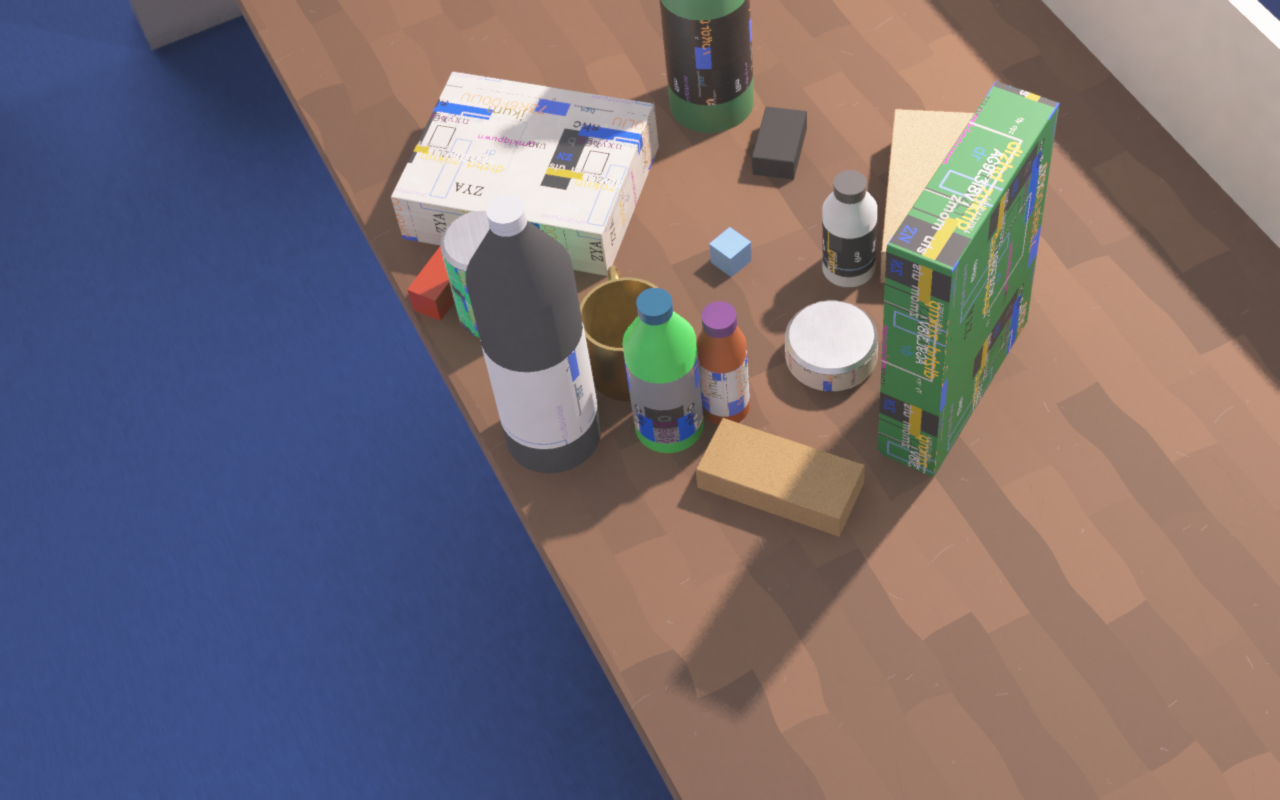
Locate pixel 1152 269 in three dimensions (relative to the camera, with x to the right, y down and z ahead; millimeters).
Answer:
(484, -123, 1725)

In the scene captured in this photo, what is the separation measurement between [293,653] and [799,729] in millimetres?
1305

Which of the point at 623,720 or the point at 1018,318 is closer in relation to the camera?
the point at 1018,318

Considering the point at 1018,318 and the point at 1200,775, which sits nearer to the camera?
the point at 1200,775

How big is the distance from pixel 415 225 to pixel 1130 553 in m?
0.748

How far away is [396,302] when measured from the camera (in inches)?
117.48

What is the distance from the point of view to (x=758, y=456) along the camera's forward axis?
160.3 cm

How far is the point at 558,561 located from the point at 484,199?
382 millimetres

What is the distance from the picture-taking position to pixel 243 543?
8.984ft

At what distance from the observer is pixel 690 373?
1.571 meters

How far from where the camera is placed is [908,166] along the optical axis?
176.1cm

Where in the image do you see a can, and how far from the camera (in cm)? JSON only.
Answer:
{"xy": [831, 346], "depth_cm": 166.0}

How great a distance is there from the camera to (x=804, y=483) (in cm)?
158.3

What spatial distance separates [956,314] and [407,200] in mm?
590

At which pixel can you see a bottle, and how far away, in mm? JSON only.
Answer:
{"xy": [849, 231], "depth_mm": 1676}

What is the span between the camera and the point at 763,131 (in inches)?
72.11

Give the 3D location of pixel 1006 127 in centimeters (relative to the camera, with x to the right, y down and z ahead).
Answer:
(29.2, -21.7, 145.6)

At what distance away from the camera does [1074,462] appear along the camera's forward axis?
63.32 inches

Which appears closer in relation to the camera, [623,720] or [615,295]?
[615,295]
